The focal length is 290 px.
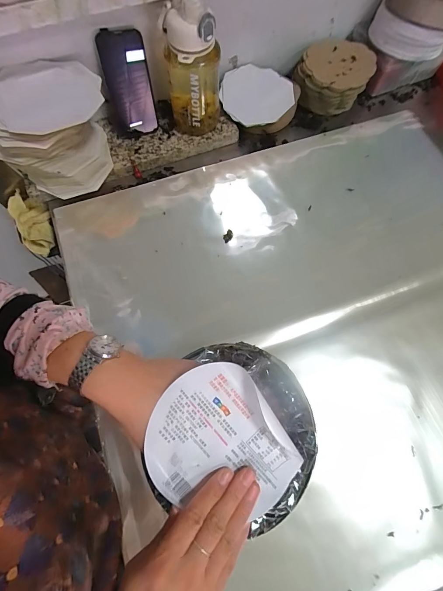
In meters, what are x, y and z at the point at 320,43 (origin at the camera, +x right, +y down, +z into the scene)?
(0.199, -0.509, 0.593)

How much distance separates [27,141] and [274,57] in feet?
1.704

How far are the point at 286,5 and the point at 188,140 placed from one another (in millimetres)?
272

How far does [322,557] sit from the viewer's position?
36.6 centimetres

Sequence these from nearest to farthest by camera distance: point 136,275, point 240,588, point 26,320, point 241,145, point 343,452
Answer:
point 26,320 < point 240,588 < point 343,452 < point 136,275 < point 241,145

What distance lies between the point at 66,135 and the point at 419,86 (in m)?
0.739

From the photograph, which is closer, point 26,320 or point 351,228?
point 26,320

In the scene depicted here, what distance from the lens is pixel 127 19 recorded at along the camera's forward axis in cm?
43.7

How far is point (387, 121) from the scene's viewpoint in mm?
601

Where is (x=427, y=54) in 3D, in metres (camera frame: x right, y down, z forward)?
(0.396, -0.462, 0.563)

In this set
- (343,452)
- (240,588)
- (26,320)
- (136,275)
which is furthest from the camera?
(136,275)

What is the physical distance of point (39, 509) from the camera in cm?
22.0

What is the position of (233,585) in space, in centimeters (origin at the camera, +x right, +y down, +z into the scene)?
(1.5, 35.1, 35.5)

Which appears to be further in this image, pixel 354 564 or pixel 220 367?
pixel 354 564

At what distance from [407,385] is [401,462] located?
103 mm

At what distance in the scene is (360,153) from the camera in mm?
562

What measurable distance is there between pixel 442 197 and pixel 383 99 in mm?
278

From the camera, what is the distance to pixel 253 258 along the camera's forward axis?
51.0 cm

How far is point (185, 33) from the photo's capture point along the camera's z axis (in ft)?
1.396

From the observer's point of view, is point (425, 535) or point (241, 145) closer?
point (425, 535)

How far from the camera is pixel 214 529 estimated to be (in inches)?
10.06

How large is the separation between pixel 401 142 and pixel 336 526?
0.652 meters

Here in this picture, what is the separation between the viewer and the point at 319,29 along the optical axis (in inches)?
23.18
